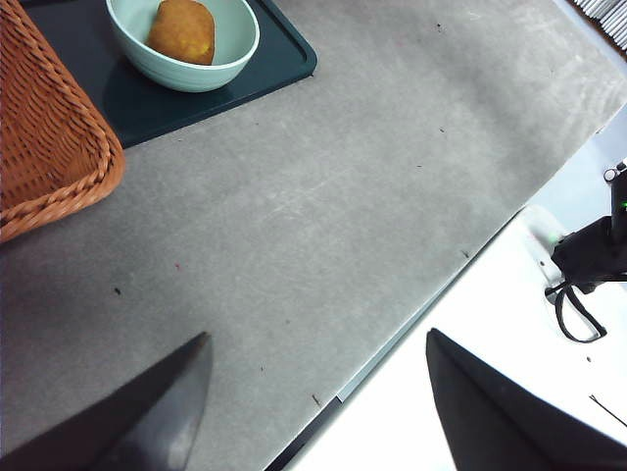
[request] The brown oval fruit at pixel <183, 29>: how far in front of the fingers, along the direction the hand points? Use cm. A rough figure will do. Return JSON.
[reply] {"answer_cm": 29}
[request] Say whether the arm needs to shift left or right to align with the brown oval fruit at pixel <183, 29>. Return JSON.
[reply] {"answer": "left"}
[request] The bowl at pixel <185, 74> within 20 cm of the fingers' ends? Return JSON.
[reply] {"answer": false}
